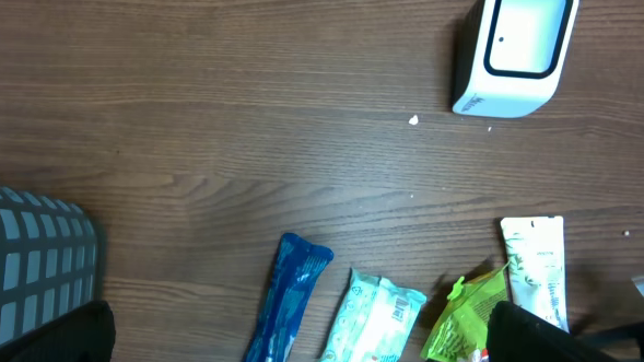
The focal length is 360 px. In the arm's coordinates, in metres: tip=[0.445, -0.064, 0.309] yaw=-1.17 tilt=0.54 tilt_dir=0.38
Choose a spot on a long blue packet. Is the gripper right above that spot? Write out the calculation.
Long blue packet: at (305, 258)
Where the gripper would land: (290, 250)
Offset right in the picture: about 0.015 m
Offset up in the picture: about -0.008 m
Picture right, in the arm's axes = (cos(yaw), sin(yaw)) = (cos(-1.17), sin(-1.17)) = (0.390, -0.921)
Picture up, in the arm's axes = (-sin(yaw), cos(yaw)) = (0.921, 0.390)
Move = offset right * picture right + offset up * picture up = 0.015 * (0.390, -0.921) + (-0.008) * (0.921, 0.390) = (-0.002, -0.017) m
Goal = tip + move = (0.445, -0.064) + (-0.002, -0.017) = (0.443, -0.081) m
Length of the move = sqrt((-0.002)^2 + (-0.017)^2) = 0.017 m
Lined up (within 0.02 m)? 0.017 < 0.02, so yes
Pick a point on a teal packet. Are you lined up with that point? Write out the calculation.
Teal packet: at (379, 307)
Where the gripper would land: (290, 250)
Offset right in the picture: about 0.095 m
Offset up in the picture: about -0.059 m
Picture right, in the arm's axes = (cos(yaw), sin(yaw)) = (cos(-1.17), sin(-1.17)) = (0.390, -0.921)
Picture up, in the arm's axes = (-sin(yaw), cos(yaw)) = (0.921, 0.390)
Move = offset right * picture right + offset up * picture up = 0.095 * (0.390, -0.921) + (-0.059) * (0.921, 0.390) = (-0.017, -0.111) m
Goal = tip + move = (0.445, -0.064) + (-0.017, -0.111) = (0.428, -0.175) m
Length of the move = sqrt((-0.017)^2 + (-0.111)^2) = 0.112 m
Lined up (within 0.02 m)? 0.112 >= 0.02, so no
